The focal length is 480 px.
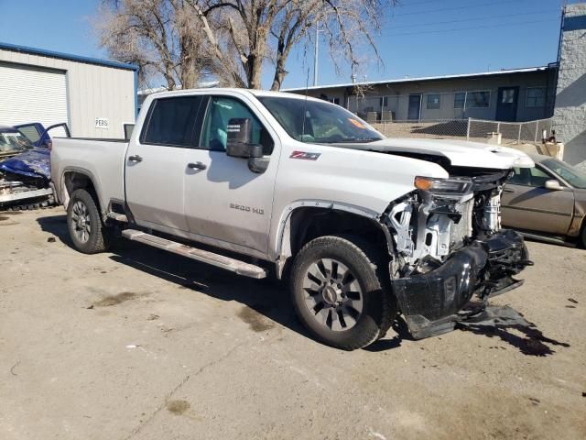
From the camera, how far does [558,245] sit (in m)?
7.82

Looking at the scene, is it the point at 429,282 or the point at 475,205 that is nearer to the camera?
the point at 429,282

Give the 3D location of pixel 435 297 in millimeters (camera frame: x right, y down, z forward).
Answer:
(978, 532, 3297)

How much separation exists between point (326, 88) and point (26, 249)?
91.3ft

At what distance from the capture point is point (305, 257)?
389 centimetres

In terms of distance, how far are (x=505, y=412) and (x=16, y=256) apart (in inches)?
239

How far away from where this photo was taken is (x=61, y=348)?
3744 millimetres

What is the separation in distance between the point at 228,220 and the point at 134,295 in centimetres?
140

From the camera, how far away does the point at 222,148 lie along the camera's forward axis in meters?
4.58

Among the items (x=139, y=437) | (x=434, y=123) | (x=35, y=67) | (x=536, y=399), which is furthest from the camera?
(x=434, y=123)

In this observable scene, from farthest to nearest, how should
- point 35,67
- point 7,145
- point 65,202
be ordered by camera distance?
point 35,67
point 7,145
point 65,202

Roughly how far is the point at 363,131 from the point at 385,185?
1.71m

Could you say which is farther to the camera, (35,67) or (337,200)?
(35,67)

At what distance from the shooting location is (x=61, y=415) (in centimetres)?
291

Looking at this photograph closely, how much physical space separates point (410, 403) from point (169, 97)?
397 centimetres

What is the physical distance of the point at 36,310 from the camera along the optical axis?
449 centimetres

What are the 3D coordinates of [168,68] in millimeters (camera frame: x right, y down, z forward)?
(-7012, -8565, 27125)

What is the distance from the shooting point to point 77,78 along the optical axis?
16.9 m

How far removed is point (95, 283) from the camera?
17.4 feet

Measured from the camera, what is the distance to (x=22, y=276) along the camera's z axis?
217 inches

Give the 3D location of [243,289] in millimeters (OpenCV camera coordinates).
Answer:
(-553, 766, 5320)

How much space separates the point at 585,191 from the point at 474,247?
504 cm

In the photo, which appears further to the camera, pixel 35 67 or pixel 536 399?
pixel 35 67
